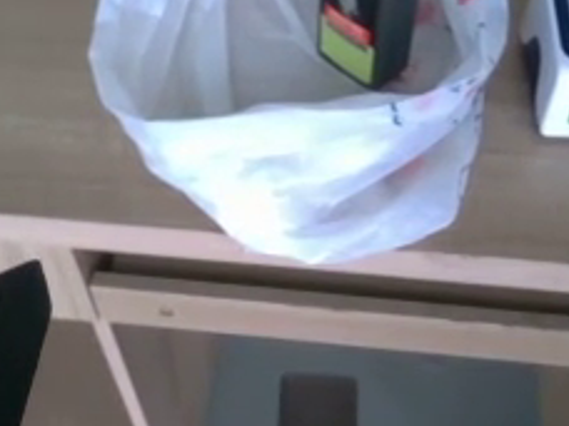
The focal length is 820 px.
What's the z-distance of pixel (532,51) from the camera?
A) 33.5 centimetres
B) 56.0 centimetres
B)

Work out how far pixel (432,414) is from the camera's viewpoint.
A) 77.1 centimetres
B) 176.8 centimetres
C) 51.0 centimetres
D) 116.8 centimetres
D)

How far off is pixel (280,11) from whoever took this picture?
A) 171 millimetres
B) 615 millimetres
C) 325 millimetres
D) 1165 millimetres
B)

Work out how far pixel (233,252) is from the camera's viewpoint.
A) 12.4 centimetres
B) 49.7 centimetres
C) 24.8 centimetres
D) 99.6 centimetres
B)

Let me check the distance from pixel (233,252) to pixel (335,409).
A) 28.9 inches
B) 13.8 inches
A)

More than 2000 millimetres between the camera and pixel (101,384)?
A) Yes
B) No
B)

